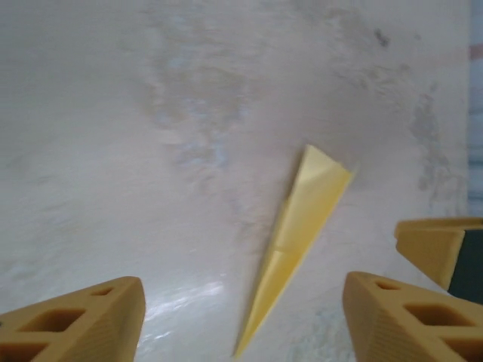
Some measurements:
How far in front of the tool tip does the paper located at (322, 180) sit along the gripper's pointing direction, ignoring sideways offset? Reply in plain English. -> Counting only the direction the gripper points, the paper located at (322, 180) is ahead of the jaw tips by 20.1 cm.
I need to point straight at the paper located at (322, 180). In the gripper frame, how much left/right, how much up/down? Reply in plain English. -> In the tool frame, pointing the fingers straight at the paper located at (322, 180) calls for a shift of 8.3 cm right and 6.1 cm down.
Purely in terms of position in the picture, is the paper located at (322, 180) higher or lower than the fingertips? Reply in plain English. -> The paper located at (322, 180) is higher in the picture.
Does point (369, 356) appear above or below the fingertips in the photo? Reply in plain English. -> Point (369, 356) appears below the fingertips in the photo.
